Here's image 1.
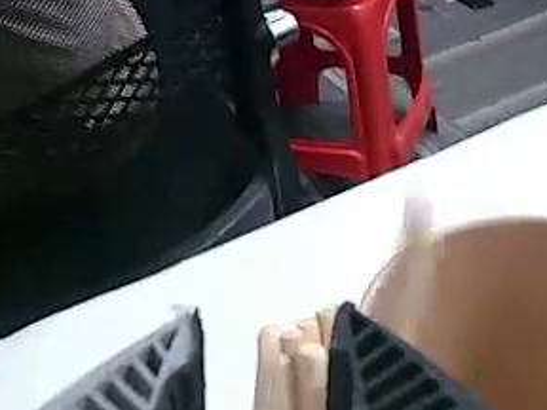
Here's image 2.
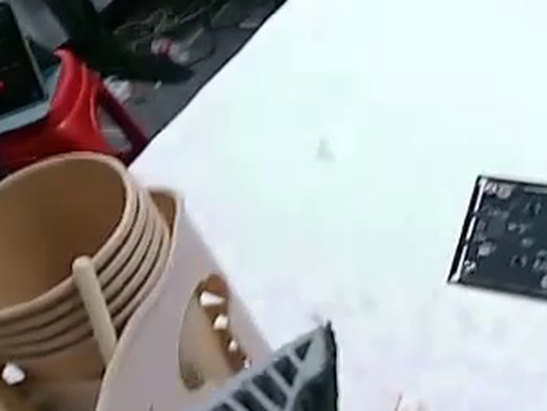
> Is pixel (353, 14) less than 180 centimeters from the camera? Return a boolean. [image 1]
true
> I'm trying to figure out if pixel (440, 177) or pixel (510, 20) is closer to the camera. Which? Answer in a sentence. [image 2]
Of the two, pixel (440, 177) and pixel (510, 20), the one nearest the camera is pixel (440, 177).
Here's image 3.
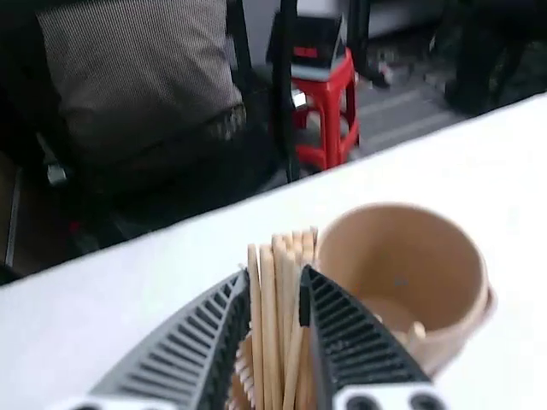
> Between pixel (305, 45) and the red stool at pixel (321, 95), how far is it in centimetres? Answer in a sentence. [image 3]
The actual distance between the red stool at pixel (321, 95) and pixel (305, 45) is close to 13.7 centimeters.
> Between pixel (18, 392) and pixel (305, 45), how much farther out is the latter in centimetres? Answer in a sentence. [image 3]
From the viewpoint, pixel (305, 45) is farther than pixel (18, 392) by approximately 68.4 centimeters.
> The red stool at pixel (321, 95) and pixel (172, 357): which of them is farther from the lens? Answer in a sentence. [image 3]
Measured from the camera, the farther of the red stool at pixel (321, 95) and pixel (172, 357) is the red stool at pixel (321, 95).
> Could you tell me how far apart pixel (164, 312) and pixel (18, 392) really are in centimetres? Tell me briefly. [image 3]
Straight-line distance, pixel (164, 312) to pixel (18, 392): 13.0 centimeters.
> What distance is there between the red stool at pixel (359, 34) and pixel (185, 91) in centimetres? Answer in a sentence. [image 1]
As the crow flies, the red stool at pixel (359, 34) to pixel (185, 91) is 34.6 centimeters.
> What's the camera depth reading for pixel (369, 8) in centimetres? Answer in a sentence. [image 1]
Pixel (369, 8) has a depth from the camera of 101.3 centimeters.
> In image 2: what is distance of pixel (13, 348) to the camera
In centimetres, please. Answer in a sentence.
Pixel (13, 348) is at a depth of 26.8 centimeters.
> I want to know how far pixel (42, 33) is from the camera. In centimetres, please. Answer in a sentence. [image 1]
Seen from the camera, pixel (42, 33) lies at a depth of 65.0 centimeters.
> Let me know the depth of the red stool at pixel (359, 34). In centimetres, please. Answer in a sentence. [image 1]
The red stool at pixel (359, 34) sits 101.9 centimeters from the camera.
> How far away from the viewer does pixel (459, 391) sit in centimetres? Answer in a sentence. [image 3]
The distance between the lens and pixel (459, 391) is 29.5 centimeters.
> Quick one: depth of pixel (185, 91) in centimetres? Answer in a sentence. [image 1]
The z-distance from the camera to pixel (185, 91) is 74.1 centimeters.
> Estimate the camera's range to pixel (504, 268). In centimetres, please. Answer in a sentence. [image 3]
The depth of pixel (504, 268) is 36.0 centimeters.
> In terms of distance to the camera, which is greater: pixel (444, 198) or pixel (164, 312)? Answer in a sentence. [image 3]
For pixel (444, 198) versus pixel (164, 312), the deeper object is pixel (444, 198).
